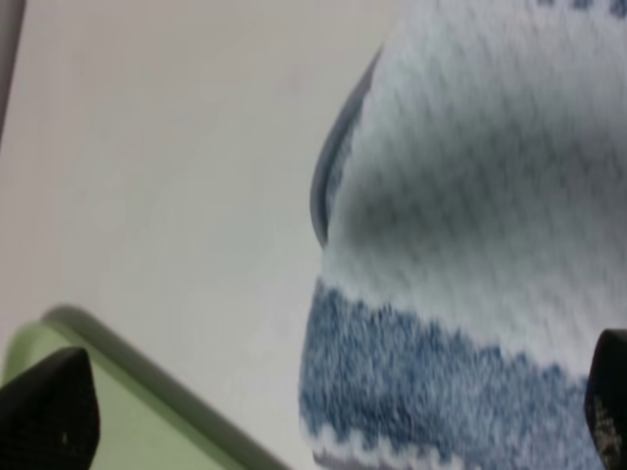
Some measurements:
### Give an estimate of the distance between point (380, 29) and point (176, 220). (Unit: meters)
0.118 m

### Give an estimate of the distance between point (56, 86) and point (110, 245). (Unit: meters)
0.080 m

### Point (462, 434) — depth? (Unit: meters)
0.166 m

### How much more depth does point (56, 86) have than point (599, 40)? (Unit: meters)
0.149 m

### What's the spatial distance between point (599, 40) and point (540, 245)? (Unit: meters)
0.049 m

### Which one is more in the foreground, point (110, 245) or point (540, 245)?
point (540, 245)

